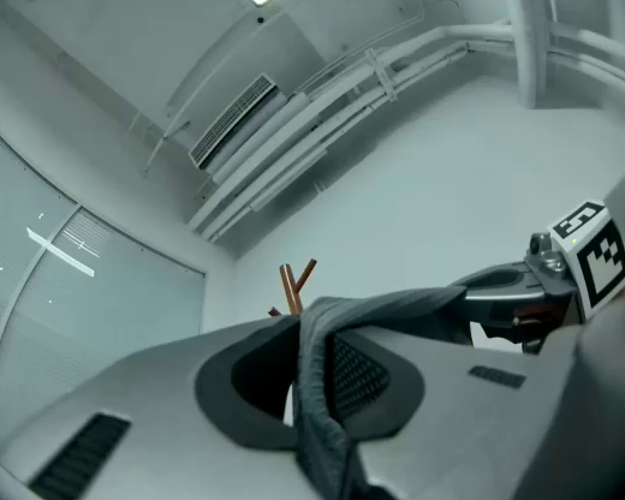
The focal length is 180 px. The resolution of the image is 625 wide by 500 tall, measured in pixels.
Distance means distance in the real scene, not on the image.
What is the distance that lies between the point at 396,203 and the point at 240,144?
110.8cm

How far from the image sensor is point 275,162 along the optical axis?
116.8 centimetres

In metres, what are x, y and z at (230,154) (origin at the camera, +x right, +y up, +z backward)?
(-0.594, 0.681, -1.119)

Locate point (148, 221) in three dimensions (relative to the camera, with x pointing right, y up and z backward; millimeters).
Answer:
(-1174, 172, -1012)

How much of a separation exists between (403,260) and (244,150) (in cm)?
120.7

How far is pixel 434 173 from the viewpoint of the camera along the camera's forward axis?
0.885m

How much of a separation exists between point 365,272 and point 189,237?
4.467ft

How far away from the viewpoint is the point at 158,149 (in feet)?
3.159

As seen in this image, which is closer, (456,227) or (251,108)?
(456,227)

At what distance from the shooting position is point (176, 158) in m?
1.400

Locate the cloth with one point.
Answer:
[321,402]

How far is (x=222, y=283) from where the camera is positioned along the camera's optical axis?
1.439 metres

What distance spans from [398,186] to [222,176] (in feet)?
3.960

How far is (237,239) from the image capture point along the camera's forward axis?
71.84 inches

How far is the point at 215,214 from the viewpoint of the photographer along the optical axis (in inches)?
54.15

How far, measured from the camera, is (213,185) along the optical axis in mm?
1520

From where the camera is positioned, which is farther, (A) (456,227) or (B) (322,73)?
(B) (322,73)

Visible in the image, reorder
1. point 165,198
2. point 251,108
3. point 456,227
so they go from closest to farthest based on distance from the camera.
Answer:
point 456,227
point 251,108
point 165,198
